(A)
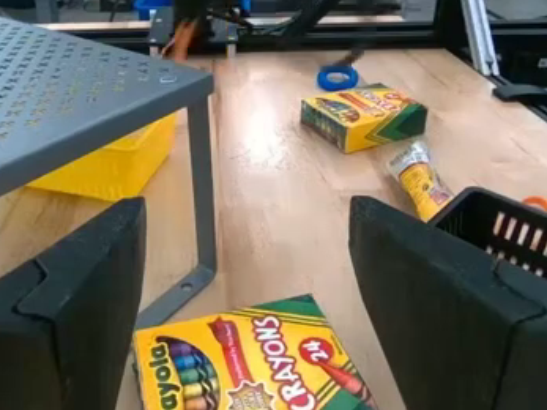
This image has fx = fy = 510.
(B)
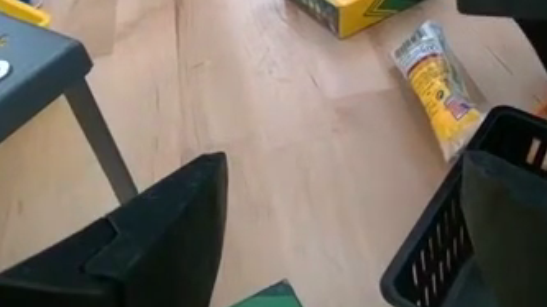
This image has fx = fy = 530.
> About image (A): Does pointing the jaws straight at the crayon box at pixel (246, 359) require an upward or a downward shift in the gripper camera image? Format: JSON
{"estimate": "down"}
